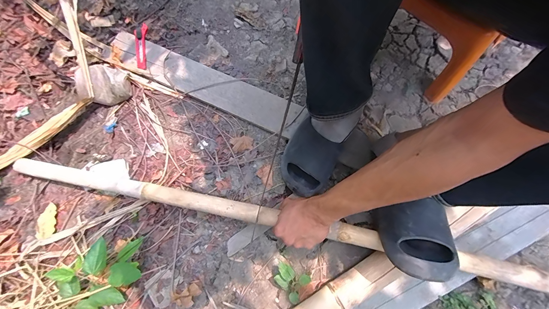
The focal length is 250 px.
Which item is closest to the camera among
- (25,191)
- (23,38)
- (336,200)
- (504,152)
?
(504,152)

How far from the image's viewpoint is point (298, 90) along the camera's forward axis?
26.19 inches

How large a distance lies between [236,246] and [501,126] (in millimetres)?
489

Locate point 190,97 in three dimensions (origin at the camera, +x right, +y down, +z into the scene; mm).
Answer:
(-224, -152, 655)

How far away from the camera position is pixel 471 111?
0.264 metres

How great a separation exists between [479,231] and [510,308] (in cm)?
14.8

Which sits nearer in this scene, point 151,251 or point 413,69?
point 151,251

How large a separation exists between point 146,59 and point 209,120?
0.245m

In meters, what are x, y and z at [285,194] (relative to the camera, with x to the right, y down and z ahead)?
(0.028, 0.098, 0.597)

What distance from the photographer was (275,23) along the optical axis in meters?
0.734

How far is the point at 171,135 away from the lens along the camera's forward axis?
62.8 cm

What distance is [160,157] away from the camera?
0.618 m

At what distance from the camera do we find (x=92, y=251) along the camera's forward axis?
461 millimetres

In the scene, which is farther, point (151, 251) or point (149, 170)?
point (149, 170)

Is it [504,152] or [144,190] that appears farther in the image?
[144,190]

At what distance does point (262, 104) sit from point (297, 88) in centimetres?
11.1

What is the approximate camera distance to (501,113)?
0.229 metres

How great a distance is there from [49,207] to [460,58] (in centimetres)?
97.5

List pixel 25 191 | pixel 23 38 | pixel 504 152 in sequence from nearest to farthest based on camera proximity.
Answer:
pixel 504 152, pixel 25 191, pixel 23 38

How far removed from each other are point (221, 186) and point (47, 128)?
0.441 meters

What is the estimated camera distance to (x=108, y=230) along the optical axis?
1.811ft

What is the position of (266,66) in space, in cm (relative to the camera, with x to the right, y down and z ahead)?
(-2.1, -24.3, 68.0)

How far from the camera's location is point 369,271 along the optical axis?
483 millimetres
